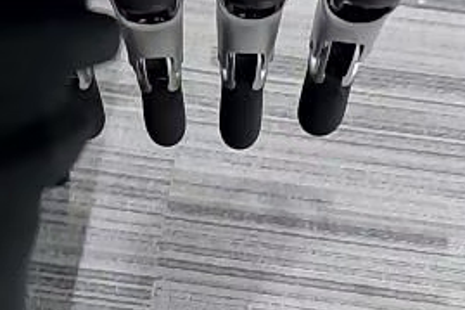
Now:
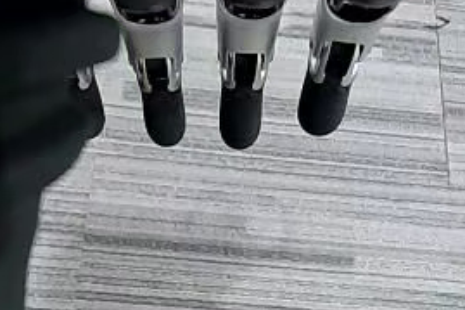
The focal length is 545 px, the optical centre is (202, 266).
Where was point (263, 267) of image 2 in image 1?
[350, 244]
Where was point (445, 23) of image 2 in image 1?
out of view
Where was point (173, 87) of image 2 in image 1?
on the gripper
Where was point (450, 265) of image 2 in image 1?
out of view
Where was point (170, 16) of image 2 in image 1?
on the gripper
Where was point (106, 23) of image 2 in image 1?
on the gripper
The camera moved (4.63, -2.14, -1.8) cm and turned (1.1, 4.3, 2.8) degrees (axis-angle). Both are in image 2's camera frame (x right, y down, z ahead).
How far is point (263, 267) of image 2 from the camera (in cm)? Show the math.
In image 1: (350, 244)
Lens distortion: small
Without the rotation = (350, 244) rotated by (-1.1, -4.3, -2.8) degrees = (306, 249)
Parallax in x = 306 - 263 = 43 px
Pixels from centre = 306 - 202 = 104 px
Depth = (focal length * move right - pixels from centre * move ahead) / parallax = (545 * 4.63 - 104 * (-1.8)) / 43 = (2523.35 - (-187.2)) / 43 = 2710.55 / 43 = 63.0 cm
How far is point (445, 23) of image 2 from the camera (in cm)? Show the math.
In image 1: out of view, so can't triangulate
Depth by eye: about 76.8 cm
